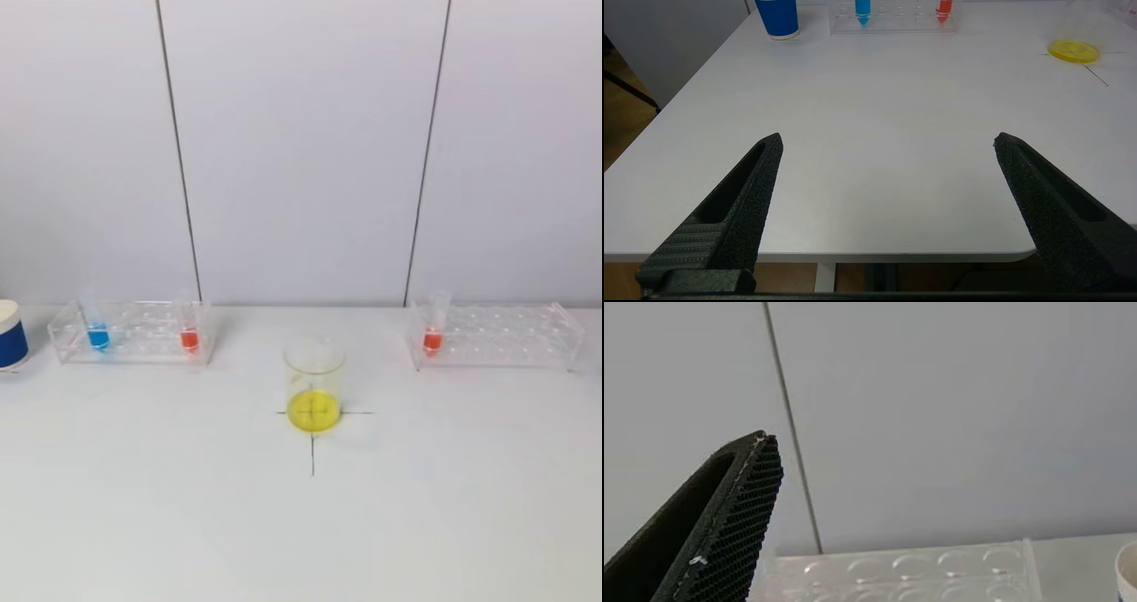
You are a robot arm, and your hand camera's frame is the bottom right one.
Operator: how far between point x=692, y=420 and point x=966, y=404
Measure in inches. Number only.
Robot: 10.0
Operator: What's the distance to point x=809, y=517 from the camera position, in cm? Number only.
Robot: 64.8
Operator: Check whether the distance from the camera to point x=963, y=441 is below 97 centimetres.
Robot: yes
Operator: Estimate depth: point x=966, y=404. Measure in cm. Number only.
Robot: 57.4
